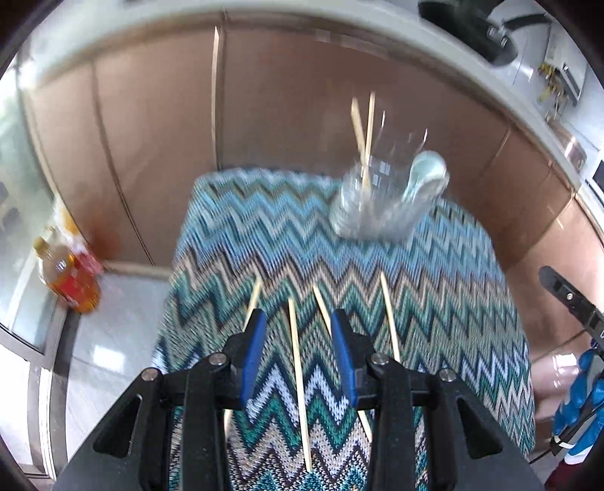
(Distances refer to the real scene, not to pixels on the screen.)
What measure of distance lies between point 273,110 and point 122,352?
825 mm

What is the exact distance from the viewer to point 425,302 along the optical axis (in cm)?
29.4

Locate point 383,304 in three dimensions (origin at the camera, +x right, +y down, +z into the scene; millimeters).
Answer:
(110, 65, 283)

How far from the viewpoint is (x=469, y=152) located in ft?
1.161

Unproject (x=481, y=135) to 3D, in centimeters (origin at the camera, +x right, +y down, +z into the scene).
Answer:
(37.2, -24.3, 31.5)

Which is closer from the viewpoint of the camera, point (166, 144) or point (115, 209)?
point (166, 144)

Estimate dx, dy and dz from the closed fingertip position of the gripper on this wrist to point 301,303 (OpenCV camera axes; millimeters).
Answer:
(3, 22, 136)

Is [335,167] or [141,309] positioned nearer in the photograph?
[335,167]

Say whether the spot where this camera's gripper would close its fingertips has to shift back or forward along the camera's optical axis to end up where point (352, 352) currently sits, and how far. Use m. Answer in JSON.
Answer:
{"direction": "back", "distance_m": 0.047}

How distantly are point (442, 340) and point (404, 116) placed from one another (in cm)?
36.0

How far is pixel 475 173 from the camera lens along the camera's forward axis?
1.296 ft

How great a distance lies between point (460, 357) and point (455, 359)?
1.3 centimetres

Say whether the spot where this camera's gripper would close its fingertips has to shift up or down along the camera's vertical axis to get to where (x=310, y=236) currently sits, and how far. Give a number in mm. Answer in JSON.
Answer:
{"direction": "up", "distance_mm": 60}

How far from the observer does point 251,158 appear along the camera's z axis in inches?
15.47

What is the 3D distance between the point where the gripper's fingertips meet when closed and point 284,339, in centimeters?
12.2

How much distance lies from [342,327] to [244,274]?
19.3cm

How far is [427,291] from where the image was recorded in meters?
0.306

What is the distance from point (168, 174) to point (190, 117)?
0.459ft

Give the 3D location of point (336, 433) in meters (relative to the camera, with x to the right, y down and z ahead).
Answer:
(0.038, 0.181, 0.181)

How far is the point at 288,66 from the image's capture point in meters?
0.258

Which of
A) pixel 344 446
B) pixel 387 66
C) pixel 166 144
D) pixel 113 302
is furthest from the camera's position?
pixel 113 302

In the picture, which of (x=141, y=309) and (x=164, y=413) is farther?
(x=141, y=309)

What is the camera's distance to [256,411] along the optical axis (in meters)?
0.186

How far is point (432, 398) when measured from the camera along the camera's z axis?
60 millimetres

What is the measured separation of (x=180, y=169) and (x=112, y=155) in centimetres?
17.3

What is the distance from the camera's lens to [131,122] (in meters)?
0.292

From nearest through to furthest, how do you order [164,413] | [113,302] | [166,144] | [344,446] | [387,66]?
[164,413]
[344,446]
[387,66]
[166,144]
[113,302]
